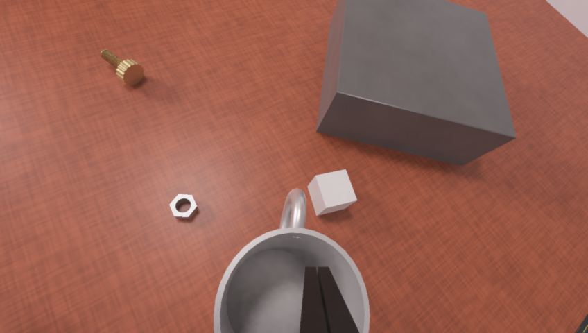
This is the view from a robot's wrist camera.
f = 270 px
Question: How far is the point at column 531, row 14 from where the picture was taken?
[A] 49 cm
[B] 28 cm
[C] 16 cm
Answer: [A]

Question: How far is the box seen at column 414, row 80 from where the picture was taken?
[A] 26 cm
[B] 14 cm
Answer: [A]

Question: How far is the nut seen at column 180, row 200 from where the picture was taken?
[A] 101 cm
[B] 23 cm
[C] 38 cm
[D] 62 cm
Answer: [B]

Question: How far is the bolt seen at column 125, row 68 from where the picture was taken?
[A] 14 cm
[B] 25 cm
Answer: [B]

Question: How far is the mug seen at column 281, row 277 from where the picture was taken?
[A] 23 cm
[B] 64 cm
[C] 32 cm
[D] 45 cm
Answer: [A]

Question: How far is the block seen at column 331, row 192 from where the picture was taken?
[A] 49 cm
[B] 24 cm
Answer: [B]

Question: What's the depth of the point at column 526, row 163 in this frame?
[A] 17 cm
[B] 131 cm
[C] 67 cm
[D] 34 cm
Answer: [D]

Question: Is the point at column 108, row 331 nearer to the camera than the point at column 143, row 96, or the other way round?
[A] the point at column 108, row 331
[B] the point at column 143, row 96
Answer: [A]

